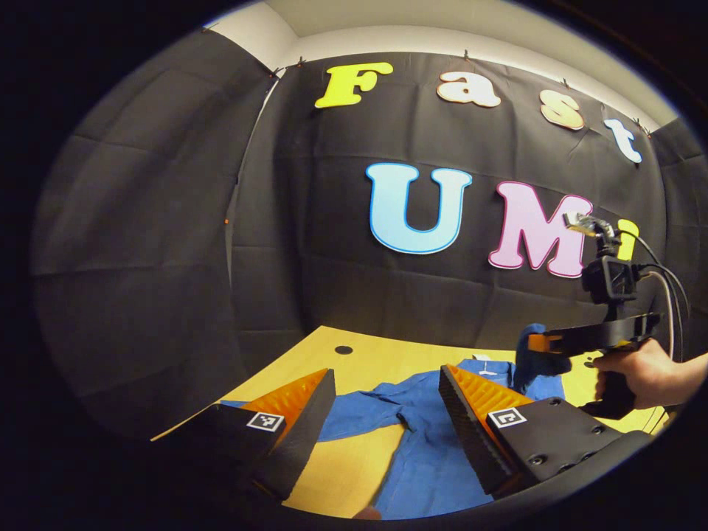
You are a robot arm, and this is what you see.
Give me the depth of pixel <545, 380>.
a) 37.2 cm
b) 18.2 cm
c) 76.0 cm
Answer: a)
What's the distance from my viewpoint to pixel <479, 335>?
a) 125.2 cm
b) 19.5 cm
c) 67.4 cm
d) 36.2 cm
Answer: c)
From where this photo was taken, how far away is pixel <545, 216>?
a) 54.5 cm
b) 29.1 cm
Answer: a)
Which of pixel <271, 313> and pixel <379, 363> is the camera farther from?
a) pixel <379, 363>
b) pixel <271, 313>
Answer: b)
